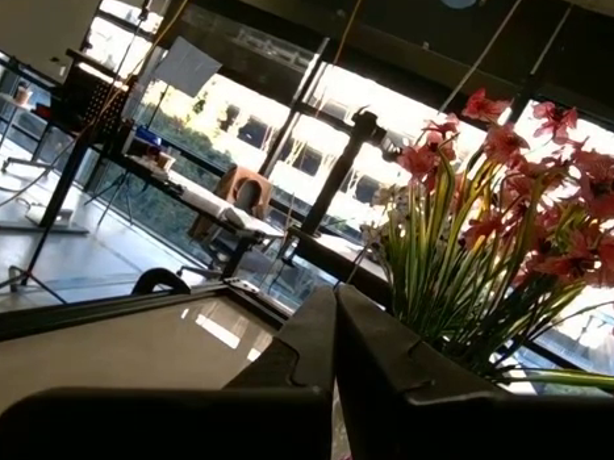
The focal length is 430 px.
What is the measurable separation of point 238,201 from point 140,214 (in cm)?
102.2

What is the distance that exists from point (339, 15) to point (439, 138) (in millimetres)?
3518

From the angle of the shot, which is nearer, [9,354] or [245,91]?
[9,354]

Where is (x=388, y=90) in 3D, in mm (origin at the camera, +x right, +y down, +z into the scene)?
(641, -1109, 3413)

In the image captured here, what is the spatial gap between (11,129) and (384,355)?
14.942 feet

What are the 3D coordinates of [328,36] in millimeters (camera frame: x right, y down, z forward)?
(167, -1578, 3478)

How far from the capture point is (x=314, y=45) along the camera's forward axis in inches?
137.70

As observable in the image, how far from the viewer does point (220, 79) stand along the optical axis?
3701 mm

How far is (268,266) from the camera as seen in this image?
296.5 centimetres

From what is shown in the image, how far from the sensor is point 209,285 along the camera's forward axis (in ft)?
2.575

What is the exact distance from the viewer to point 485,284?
0.300 meters

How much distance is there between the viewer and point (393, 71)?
339.6 cm

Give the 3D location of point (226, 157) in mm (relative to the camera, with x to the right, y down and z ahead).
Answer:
(-707, -638, 3707)

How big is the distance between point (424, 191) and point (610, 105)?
11.291ft

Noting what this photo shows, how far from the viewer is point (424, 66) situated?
3348 mm

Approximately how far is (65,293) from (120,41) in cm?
250.8

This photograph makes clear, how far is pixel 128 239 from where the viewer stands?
11.263 feet

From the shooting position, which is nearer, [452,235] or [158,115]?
[452,235]

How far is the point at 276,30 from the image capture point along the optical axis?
3.555 meters

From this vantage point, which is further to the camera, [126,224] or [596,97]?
[126,224]

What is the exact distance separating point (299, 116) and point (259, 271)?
1400 mm

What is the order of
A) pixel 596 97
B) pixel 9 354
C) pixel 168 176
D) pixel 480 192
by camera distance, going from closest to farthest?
pixel 480 192 → pixel 9 354 → pixel 168 176 → pixel 596 97

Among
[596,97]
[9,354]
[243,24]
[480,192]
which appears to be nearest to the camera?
[480,192]
